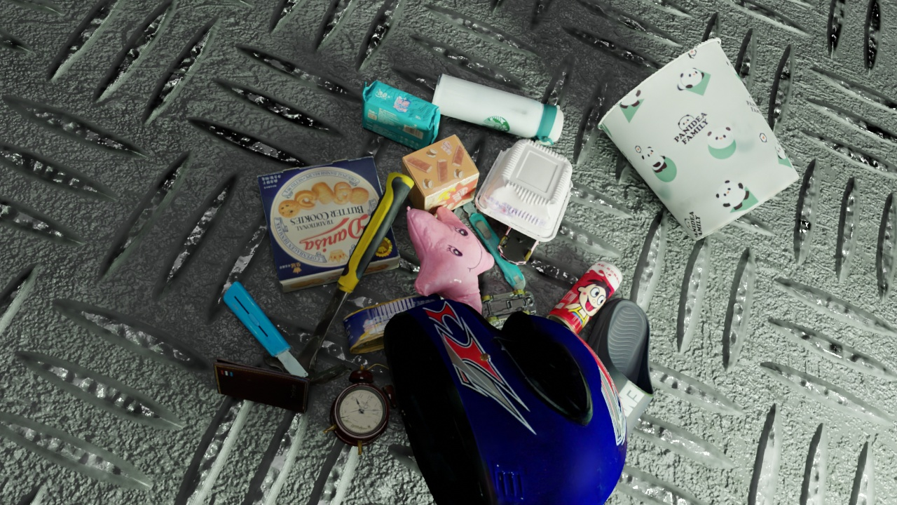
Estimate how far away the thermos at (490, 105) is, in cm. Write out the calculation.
Edge pixels: (433, 93), (562, 130)
Physical size parallel to the image plane: about 22.7 cm
Size in pixels = sqrt((562 - 433)^2 + (130 - 93)^2) = 134 px
Focal length: about 640 px
Depth = focal length * physical size / size in pixels = 640 * 22.7 / 134 = 108.4 cm
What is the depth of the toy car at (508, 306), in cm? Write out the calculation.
Edge pixels: (482, 313), (535, 304)
Physical size parallel to the image plane: about 8.2 cm
Size in pixels = sqrt((535 - 482)^2 + (313 - 304)^2) = 54 px
Depth = focal length * physical size / size in pixels = 640 * 8.2 / 54 = 97.2 cm
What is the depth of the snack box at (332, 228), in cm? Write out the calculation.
Edge pixels: (265, 218), (383, 191)
Physical size parallel to the image plane: about 18.4 cm
Size in pixels = sqrt((383 - 265)^2 + (218 - 191)^2) = 121 px
Depth = focal length * physical size / size in pixels = 640 * 18.4 / 121 = 97.3 cm
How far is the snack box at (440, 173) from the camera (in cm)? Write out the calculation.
Edge pixels: (409, 196), (477, 166)
Physical size parallel to the image plane: about 11.5 cm
Size in pixels = sqrt((477 - 409)^2 + (196 - 166)^2) = 74 px
Depth = focal length * physical size / size in pixels = 640 * 11.5 / 74 = 99.5 cm
